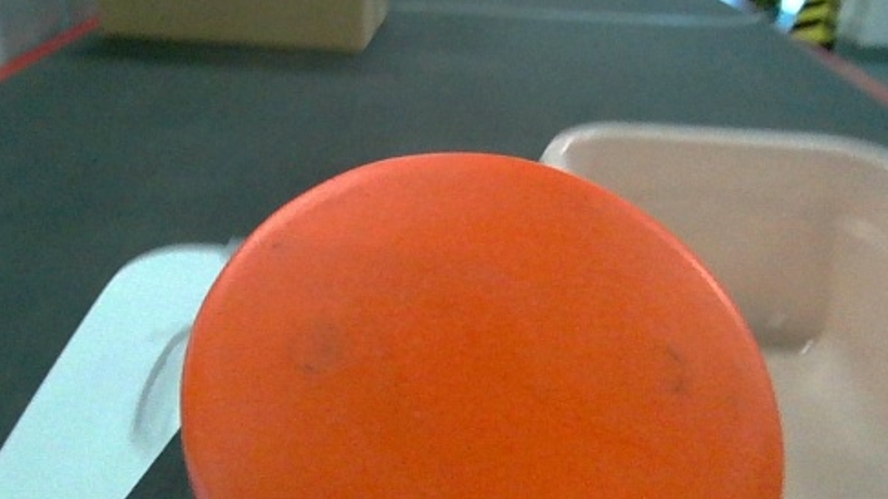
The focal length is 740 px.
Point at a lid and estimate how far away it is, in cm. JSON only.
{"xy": [94, 456], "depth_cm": 42.9}
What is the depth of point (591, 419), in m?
0.06
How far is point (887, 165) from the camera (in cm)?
44.0
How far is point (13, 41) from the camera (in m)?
1.17
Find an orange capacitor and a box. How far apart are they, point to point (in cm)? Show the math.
Orange capacitor: pixel (485, 408), depth ≈ 6.0 cm
Box: pixel (804, 273), depth ≈ 48.8 cm
Offset across the image ≈ 28.9 cm
Depth offset = 48.8 − 6.0 = 42.8 cm
Straight-line distance = √(offset across the image² + depth offset²) = √(28.9² + 42.8²) = 51.6 cm
